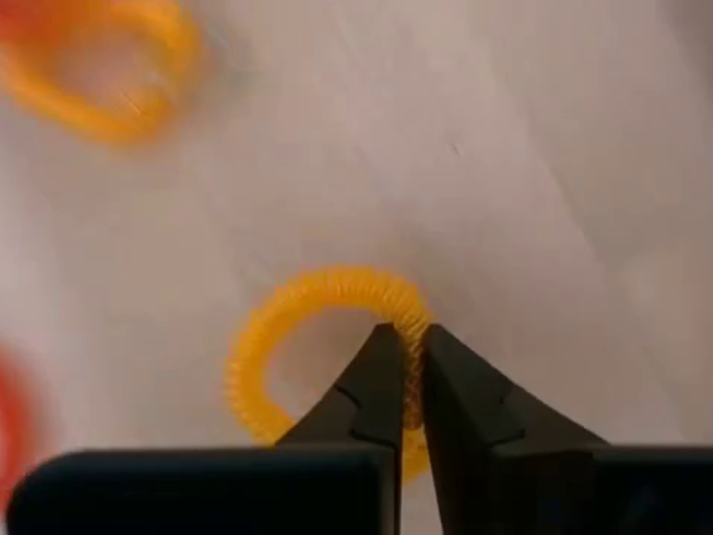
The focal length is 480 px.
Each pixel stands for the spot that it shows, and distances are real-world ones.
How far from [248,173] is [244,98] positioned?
0.068ft

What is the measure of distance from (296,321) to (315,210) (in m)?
0.031

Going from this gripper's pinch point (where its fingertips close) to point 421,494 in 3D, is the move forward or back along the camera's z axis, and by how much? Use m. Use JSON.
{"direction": "forward", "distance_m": 0.022}

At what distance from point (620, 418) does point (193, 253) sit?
127 mm

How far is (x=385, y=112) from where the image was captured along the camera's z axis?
5.20 inches

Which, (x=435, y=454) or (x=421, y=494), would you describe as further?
(x=421, y=494)

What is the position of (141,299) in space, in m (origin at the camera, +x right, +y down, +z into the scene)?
(-0.062, 0.009, 0.141)

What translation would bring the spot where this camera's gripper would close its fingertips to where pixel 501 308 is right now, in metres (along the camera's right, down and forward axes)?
(0.026, -0.007, 0.021)

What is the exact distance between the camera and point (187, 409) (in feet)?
0.454

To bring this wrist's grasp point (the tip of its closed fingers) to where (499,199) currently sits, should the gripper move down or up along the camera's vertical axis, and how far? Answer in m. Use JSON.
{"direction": "up", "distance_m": 0.036}

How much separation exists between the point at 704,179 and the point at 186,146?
142 mm

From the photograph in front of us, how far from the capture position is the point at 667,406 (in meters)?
0.127

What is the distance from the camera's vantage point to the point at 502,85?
0.129 meters

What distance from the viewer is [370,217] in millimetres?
133

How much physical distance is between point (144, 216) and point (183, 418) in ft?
0.194

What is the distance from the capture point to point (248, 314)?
0.137 m

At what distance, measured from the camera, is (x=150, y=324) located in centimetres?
14.0

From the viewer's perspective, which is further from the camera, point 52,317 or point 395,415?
point 52,317

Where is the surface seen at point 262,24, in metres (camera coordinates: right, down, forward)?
(-0.026, -0.068, 0.134)

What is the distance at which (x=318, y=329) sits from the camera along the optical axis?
13.5 cm

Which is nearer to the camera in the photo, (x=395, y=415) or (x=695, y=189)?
(x=395, y=415)

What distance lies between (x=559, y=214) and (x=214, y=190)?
0.096 metres

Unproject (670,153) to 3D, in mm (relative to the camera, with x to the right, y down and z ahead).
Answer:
(84, -30, 125)

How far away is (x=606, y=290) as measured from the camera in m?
0.127

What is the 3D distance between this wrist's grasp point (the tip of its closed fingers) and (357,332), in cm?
2.8
